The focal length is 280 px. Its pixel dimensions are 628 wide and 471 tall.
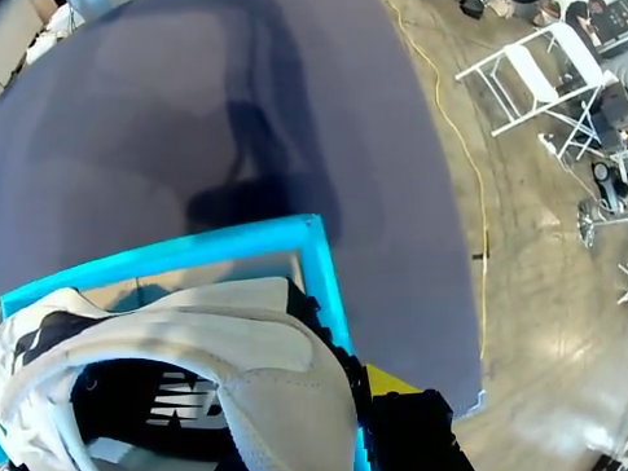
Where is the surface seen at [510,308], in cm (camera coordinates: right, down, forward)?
(108.2, 38.8, 118.9)

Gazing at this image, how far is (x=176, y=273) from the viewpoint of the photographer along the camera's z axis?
0.298m

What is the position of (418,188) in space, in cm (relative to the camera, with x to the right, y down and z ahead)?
(14.3, -6.8, 35.6)

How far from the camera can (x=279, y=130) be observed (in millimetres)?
341

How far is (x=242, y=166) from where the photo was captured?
32.9 centimetres

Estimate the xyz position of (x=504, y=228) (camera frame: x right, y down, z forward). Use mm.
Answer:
(1028, -62, 1233)

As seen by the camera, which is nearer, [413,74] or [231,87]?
[231,87]

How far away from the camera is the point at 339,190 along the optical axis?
13.40 inches

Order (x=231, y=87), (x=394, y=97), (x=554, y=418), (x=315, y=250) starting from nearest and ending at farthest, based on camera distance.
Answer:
(x=315, y=250), (x=231, y=87), (x=394, y=97), (x=554, y=418)

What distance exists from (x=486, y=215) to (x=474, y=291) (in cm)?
110.9

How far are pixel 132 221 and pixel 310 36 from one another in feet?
1.265

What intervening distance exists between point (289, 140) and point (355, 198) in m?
0.115

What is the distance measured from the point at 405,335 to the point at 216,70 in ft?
1.537

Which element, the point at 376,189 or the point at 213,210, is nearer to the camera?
the point at 213,210

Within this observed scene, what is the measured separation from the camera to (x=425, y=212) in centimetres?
35.2

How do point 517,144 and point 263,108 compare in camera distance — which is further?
point 517,144

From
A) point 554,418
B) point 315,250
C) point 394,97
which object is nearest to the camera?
point 315,250

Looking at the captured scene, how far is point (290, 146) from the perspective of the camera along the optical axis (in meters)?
0.340

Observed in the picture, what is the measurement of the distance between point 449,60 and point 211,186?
69.93 inches

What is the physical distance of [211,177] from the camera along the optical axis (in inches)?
12.69

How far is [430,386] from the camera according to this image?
32.1cm

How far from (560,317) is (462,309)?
1770 millimetres

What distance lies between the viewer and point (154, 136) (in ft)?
1.046
